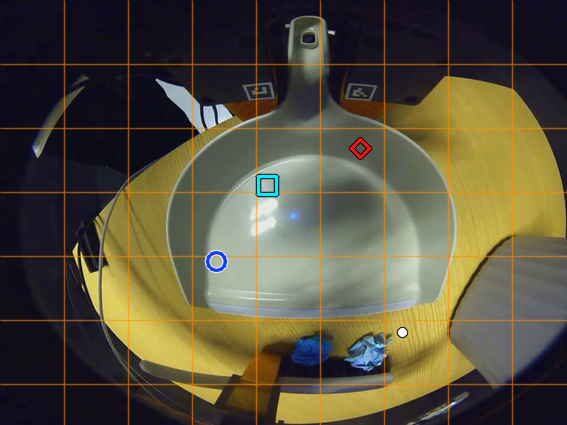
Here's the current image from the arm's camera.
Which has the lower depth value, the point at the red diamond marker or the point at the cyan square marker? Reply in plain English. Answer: That's the point at the red diamond marker.
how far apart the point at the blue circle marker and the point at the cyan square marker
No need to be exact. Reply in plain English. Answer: I get 79 millimetres.
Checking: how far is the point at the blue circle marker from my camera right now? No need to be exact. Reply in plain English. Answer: I'd estimate 145 millimetres.
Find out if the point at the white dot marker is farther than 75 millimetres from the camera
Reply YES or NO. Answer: YES
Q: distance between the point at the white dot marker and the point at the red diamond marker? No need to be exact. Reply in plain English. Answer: It comes to 188 millimetres.
